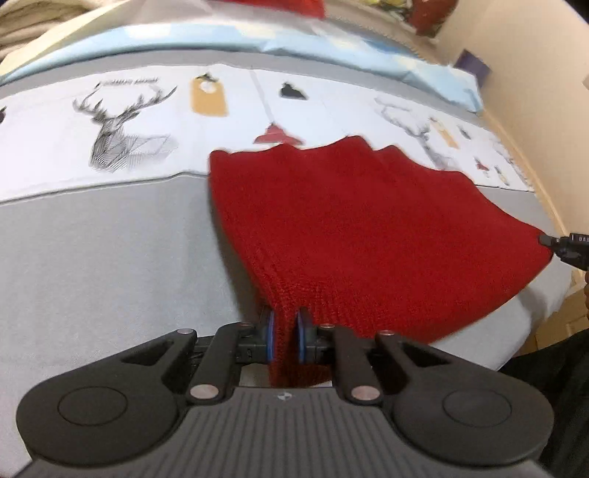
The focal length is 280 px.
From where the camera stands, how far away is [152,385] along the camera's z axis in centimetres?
5.8

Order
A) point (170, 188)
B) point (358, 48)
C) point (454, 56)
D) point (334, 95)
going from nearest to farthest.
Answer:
1. point (170, 188)
2. point (334, 95)
3. point (358, 48)
4. point (454, 56)

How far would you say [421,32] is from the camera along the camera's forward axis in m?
1.098

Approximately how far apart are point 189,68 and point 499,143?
1138 millimetres

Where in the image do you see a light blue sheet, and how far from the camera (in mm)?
(257,40), 551 mm

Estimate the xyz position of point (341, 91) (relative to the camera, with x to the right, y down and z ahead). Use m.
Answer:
(0.120, -0.349, 0.545)

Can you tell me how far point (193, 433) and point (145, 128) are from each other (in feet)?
1.283

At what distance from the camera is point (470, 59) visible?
1024 millimetres

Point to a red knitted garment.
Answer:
[361, 220]

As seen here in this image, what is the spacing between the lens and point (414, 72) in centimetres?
74.6

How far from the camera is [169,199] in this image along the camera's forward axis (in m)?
0.285

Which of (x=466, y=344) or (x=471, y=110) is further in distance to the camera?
(x=471, y=110)

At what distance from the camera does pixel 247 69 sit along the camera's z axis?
483mm

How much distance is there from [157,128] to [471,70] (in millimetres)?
1658

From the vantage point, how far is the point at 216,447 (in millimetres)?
42

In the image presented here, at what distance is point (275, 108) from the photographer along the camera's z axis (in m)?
0.431

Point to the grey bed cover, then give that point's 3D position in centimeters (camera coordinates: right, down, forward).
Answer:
[111, 257], at (-17.7, 1.2, 23.3)

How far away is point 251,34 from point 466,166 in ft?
2.155

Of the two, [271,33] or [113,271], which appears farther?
[271,33]

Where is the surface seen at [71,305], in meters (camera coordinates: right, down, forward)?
(-0.207, 0.057, 0.197)
